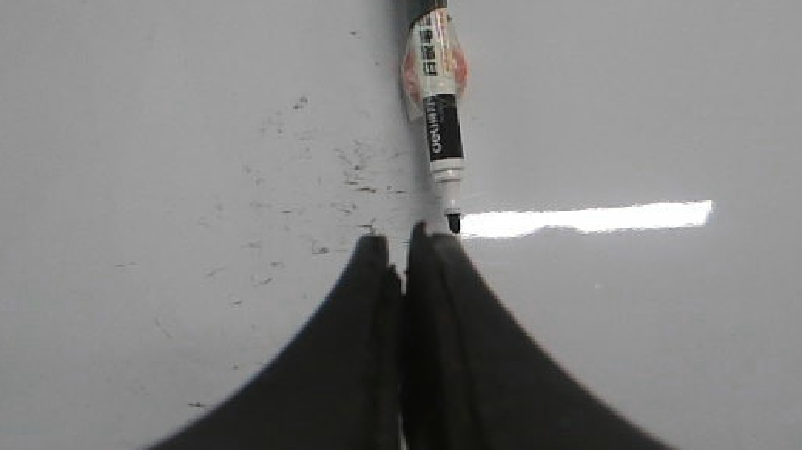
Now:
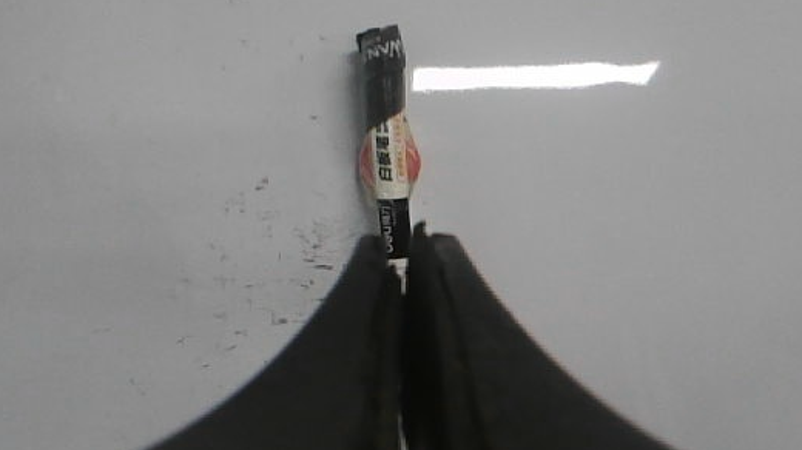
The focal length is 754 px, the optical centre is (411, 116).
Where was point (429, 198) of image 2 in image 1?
[478, 114]
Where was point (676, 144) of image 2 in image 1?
[746, 47]
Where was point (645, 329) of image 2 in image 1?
[737, 253]
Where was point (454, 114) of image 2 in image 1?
[501, 25]
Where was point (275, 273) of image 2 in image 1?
[314, 197]
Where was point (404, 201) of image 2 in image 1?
[451, 98]
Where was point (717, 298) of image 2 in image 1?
out of view
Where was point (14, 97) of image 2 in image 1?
[50, 21]
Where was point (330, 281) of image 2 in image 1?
[375, 205]
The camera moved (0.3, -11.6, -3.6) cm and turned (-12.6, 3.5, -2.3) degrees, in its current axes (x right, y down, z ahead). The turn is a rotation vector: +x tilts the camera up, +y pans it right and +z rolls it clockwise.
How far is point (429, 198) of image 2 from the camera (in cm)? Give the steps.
Same point in image 1: (478, 114)
Lens distortion: small
With the camera's turn undone = (478, 114) rotated by (12.6, -3.5, 2.3) degrees = (436, -52)
Shift in y = -52 − 198 = -250 px
Pixels from centre = -52 − 116 = -168 px
Depth = (focal length × move down − pixels from centre × move ahead) / shift = (754 × (-11.6) − (-168) × (-3.6)) / (-250) = (-8746.4 − 604.8) / (-250) = -9351.2 / (-250) = 37.4 cm
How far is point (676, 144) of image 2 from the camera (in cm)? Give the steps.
Same point in image 1: (746, 47)
Lens distortion: small
With the camera's turn undone = (746, 47) rotated by (12.6, -3.5, 2.3) degrees = (711, -109)
Shift in y = -109 − 144 = -253 px
Pixels from centre = -109 − 116 = -225 px
Depth = (focal length × move down − pixels from centre × move ahead) / shift = (754 × (-11.6) − (-225) × (-3.6)) / (-253) = (-8746.4 − 810) / (-253) = -9556.4 / (-253) = 37.8 cm
